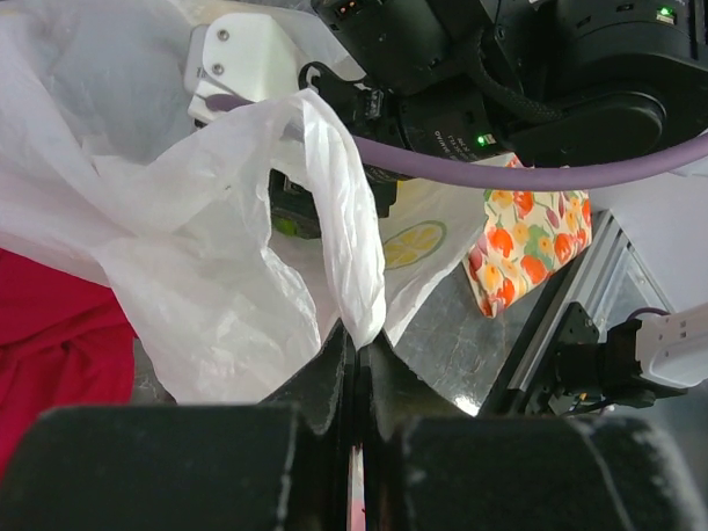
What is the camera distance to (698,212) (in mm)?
663

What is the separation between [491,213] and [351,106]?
1.126 feet

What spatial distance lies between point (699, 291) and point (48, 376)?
0.901m

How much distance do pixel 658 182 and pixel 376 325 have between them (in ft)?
2.376

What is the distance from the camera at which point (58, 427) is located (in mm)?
33

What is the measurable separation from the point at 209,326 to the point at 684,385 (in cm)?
47.4

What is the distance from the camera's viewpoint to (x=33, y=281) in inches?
11.36

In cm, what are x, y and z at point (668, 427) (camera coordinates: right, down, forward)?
(49.7, 25.6, 69.9)

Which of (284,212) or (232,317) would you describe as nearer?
(232,317)

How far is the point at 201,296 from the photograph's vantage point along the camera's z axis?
0.662 ft

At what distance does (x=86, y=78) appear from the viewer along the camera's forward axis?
0.334 meters

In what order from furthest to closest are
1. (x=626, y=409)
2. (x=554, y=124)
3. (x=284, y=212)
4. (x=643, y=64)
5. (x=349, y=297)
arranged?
(x=626, y=409) > (x=284, y=212) > (x=554, y=124) > (x=643, y=64) > (x=349, y=297)

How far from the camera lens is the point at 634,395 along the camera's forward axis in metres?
0.483

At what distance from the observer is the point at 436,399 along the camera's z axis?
8.2cm

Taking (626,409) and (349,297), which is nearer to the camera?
(349,297)

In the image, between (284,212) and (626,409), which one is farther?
(626,409)

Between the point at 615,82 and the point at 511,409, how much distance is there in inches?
17.36

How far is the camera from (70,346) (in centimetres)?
30.6

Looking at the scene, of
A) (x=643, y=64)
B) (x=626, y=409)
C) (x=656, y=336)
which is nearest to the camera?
(x=643, y=64)

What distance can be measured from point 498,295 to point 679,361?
7.24 inches

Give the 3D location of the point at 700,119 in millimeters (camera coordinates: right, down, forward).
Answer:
(133, -56, 170)

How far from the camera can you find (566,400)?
568 mm

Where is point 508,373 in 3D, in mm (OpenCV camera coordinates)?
(188, 132, 547)
